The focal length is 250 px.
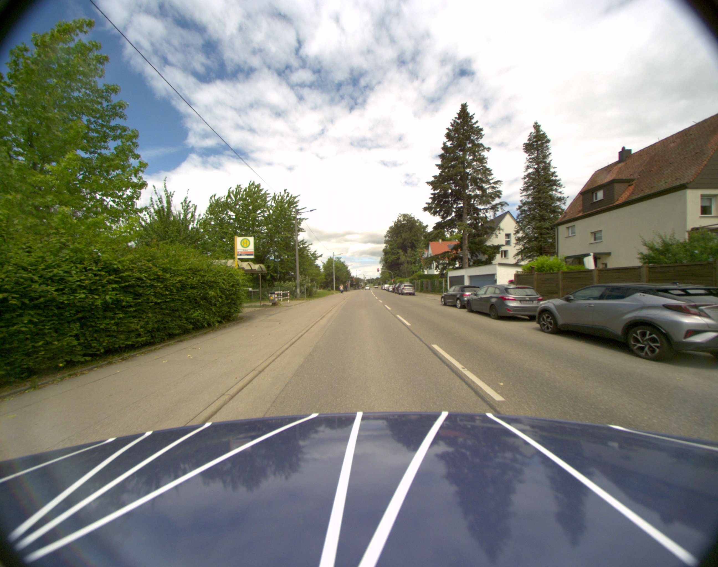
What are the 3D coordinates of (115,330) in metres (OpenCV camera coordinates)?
(-4.92, 0.88, 5.06)

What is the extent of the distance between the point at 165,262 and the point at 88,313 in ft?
9.24

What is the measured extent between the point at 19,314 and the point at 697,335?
1083cm

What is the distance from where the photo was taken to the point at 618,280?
985 centimetres

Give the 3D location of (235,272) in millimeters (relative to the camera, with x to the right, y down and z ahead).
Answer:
(-5078, -544, 10221)

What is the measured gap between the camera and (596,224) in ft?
64.6

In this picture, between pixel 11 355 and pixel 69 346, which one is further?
pixel 69 346

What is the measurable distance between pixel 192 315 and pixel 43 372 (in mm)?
3382

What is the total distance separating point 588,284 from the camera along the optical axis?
1124cm

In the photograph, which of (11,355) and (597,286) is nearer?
(11,355)

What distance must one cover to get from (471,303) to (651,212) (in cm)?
1415

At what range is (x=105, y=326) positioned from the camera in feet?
16.1

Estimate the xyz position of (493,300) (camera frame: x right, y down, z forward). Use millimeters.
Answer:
(5649, 616, 10702)

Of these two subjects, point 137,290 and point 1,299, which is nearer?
point 1,299

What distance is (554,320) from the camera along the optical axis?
7376mm

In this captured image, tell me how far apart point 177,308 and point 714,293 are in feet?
49.0

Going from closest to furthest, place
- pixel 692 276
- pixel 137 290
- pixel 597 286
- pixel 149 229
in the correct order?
pixel 137 290, pixel 692 276, pixel 597 286, pixel 149 229

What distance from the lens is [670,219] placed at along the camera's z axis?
15.0 metres

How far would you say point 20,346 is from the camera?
371 cm

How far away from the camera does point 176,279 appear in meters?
6.67

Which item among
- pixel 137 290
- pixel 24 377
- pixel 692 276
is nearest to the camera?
pixel 24 377

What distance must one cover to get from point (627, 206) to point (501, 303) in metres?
15.7

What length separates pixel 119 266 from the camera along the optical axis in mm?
5498
